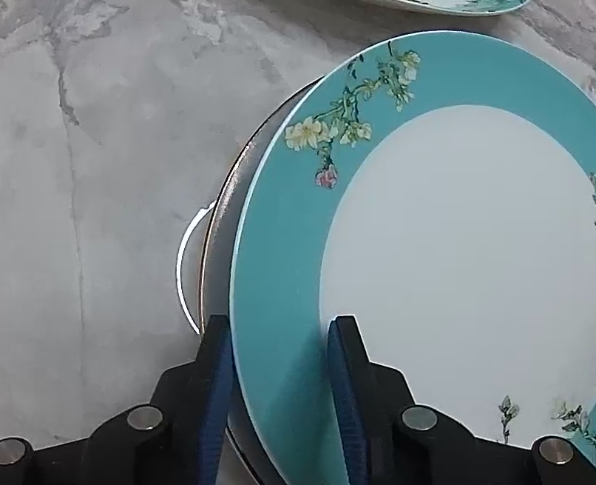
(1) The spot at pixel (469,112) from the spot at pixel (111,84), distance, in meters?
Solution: about 0.141 metres
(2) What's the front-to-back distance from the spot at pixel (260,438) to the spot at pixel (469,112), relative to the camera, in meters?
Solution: about 0.049 metres
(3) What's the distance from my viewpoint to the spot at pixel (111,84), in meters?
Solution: about 0.163 metres
